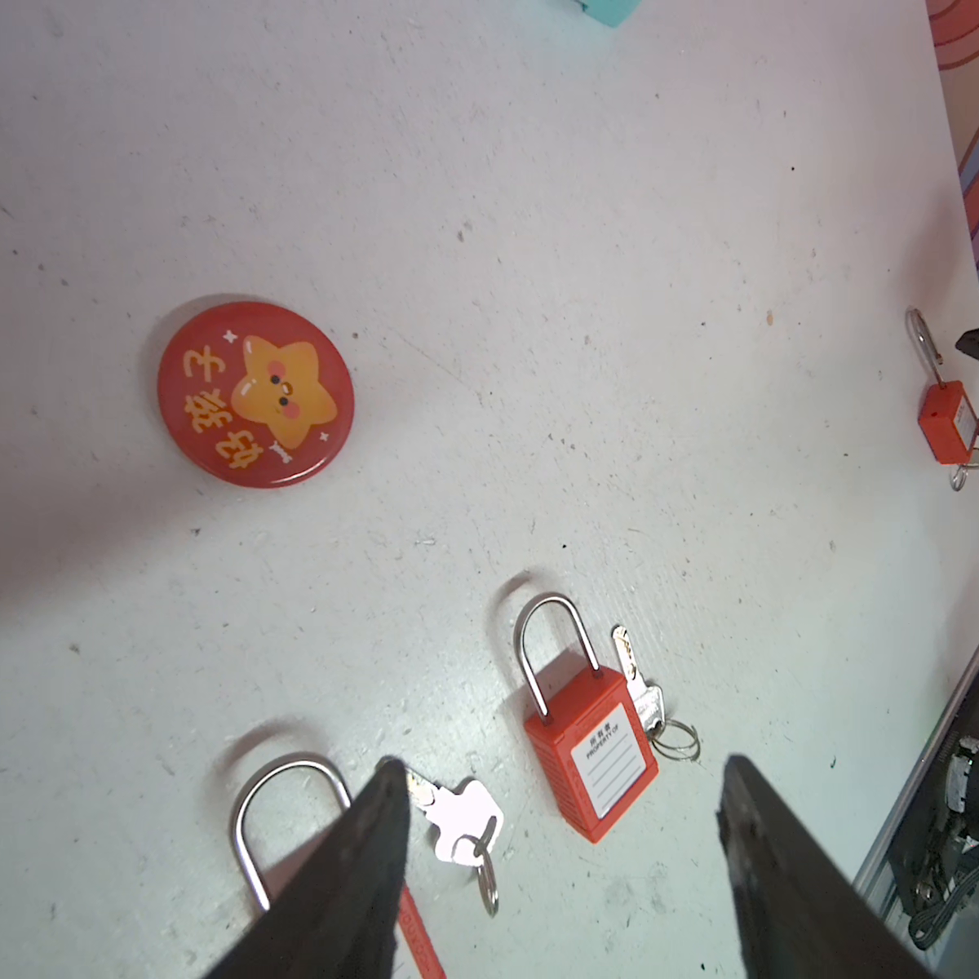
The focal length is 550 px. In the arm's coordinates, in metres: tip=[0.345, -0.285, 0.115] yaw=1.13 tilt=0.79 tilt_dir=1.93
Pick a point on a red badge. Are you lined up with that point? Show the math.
Red badge: at (253, 372)
Going straight down, the gripper lands at: (377, 668)
Offset right in the picture ≈ -0.039 m
Offset up in the picture ≈ 0.083 m
Picture right, in the arm's axes = (cos(yaw), sin(yaw)) = (cos(1.13), sin(1.13)) = (0.427, 0.904)
Picture up, in the arm's axes = (-sin(yaw), cos(yaw)) = (-0.904, 0.427)
Move = offset right × picture right + offset up × picture up = -0.039 × (0.427, 0.904) + 0.083 × (-0.904, 0.427) = (-0.092, 0.000) m
New position = tip + move = (0.345, -0.285) + (-0.092, 0.000) = (0.253, -0.285) m
Length of the move = √((-0.092)² + 0.000²) = 0.092 m
Lined up (within 0.02 m)? 0.092 ≥ 0.02, so no
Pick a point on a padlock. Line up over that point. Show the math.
Padlock: at (585, 732)
Going straight down, the gripper lands at: (377, 668)
Offset right in the picture ≈ 0.070 m
Offset up in the picture ≈ -0.028 m
Picture right, in the arm's axes = (cos(yaw), sin(yaw)) = (cos(1.13), sin(1.13)) = (0.427, 0.904)
Picture up, in the arm's axes = (-sin(yaw), cos(yaw)) = (-0.904, 0.427)
Move = offset right × picture right + offset up × picture up = 0.070 × (0.427, 0.904) + (-0.028) × (-0.904, 0.427) = (0.055, 0.051) m
New position = tip + move = (0.345, -0.285) + (0.055, 0.051) = (0.400, -0.234) m
Length of the move = √(0.055² + 0.051²) = 0.075 m
Lined up already (within 0.02 m)? 0.075 ≥ 0.02, so no
